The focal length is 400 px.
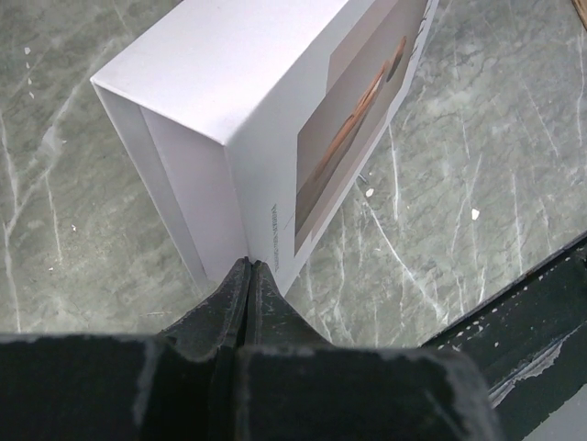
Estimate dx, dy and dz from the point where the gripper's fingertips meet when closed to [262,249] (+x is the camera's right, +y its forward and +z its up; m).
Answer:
(0.003, 0.001, 0.007)

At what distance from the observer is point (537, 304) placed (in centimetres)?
37.7

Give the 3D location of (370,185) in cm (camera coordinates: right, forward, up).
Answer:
(6.2, 32.6, 2.9)

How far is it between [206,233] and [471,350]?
30.2cm

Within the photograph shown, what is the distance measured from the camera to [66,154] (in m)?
0.253

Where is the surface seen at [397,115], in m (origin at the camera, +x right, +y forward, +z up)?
(0.087, 0.338, 0.088)

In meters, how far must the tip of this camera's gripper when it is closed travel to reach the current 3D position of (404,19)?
0.138

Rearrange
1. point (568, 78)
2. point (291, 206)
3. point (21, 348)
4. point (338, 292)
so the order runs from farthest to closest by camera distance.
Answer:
point (568, 78)
point (338, 292)
point (291, 206)
point (21, 348)

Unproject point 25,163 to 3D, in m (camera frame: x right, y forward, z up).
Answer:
(-0.173, 0.244, 0.036)

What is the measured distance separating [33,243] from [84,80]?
11.4 centimetres

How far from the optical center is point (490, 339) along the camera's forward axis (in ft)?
1.173

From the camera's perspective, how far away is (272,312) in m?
0.093

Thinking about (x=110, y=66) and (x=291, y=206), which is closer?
(x=110, y=66)

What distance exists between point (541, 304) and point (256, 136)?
37.9 cm

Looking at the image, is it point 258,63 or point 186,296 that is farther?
point 186,296

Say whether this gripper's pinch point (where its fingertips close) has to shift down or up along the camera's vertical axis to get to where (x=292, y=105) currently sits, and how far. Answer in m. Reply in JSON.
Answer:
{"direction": "up", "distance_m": 0.051}

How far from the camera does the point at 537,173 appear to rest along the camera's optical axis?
387 millimetres

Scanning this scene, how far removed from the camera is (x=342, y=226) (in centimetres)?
31.7

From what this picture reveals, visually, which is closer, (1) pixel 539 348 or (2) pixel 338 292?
(2) pixel 338 292

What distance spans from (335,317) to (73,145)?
8.87 inches

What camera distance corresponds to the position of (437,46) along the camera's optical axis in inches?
14.03

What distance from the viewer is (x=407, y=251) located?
33.5 cm

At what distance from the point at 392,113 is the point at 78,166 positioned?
22.3 cm

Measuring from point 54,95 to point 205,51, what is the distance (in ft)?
0.674

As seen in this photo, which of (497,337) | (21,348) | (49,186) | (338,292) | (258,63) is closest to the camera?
(21,348)

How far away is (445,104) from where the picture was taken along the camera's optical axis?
1.166 feet

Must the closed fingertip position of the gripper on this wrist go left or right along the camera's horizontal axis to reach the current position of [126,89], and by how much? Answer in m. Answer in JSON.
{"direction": "left", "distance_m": 0.028}
